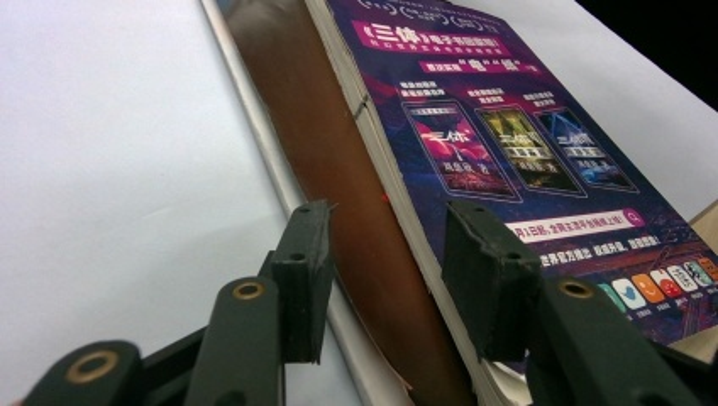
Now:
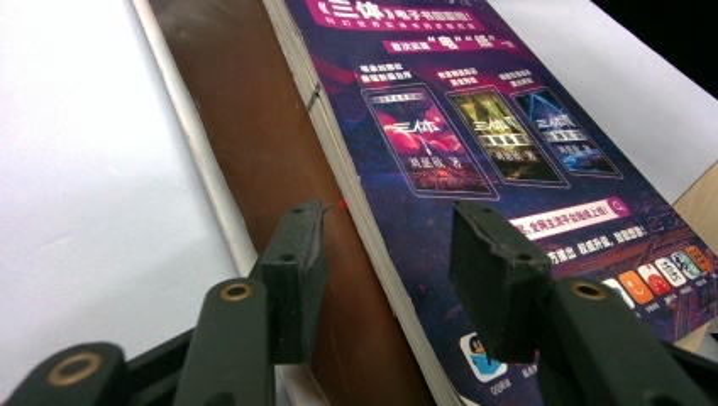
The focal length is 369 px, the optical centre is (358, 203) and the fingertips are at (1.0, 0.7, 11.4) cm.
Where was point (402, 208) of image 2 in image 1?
[437, 203]
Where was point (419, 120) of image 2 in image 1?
[451, 131]
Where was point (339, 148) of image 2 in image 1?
[383, 149]
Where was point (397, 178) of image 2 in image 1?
[432, 178]
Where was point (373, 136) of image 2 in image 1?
[412, 141]
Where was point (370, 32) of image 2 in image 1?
[408, 54]
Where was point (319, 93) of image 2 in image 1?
[366, 104]
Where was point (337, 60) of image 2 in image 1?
[381, 76]
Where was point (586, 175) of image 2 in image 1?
[604, 187]
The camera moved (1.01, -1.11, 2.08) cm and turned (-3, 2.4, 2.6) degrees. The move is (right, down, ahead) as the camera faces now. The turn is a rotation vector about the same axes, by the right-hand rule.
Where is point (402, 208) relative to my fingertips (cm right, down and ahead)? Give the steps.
In image 1: (437, 203)
Lens distortion: small
Without the rotation = (437, 203) rotated by (3, -2.4, -2.6) degrees = (421, 181)
Parallax in y = 181 - 208 = -27 px
Pixels from centre = 181 - 203 = -22 px
Depth = (focal length * move down - pixels from centre * move ahead) / parallax = (369 * (-1.11) - (-22) * 2.08) / (-27) = (-409.59 - (-45.76)) / (-27) = -363.83 / (-27) = 13.5 cm
Right of the camera = (x - centre x) * depth / focal length = (402 - 358) * 13.5 / 369 = 1.6 cm
Down from the camera = (y - centre y) * depth / focal length = (208 - 203) * 13.5 / 369 = 0.2 cm
From the fingertips = (right, down, depth) - fingertips = (1.6, 0.2, 13.5) - (1.0, 0.7, 11.4) = (0.6, -0.5, 2.1) cm
Between the fingers? no
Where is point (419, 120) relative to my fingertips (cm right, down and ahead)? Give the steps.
In image 1: (451, 131)
Lens distortion: small
Without the rotation = (451, 131) rotated by (3, -2.4, -2.6) degrees = (432, 108)
Parallax in x = 432 - 419 = 13 px
Pixels from centre = 432 - 358 = 74 px
Depth = (focal length * move right - pixels from centre * move ahead) / parallax = (369 * 1.01 - 74 * 2.08) / 13 = (372.69 - 153.92) / 13 = 218.77 / 13 = 16.8 cm
Right of the camera = (x - centre x) * depth / focal length = (419 - 358) * 16.8 / 369 = 2.8 cm
Down from the camera = (y - centre y) * depth / focal length = (120 - 203) * 16.8 / 369 = -3.8 cm
From the fingertips = (right, down, depth) - fingertips = (2.8, -3.8, 16.8) - (1.0, 0.7, 11.4) = (1.8, -4.5, 5.4) cm
Between the fingers? no
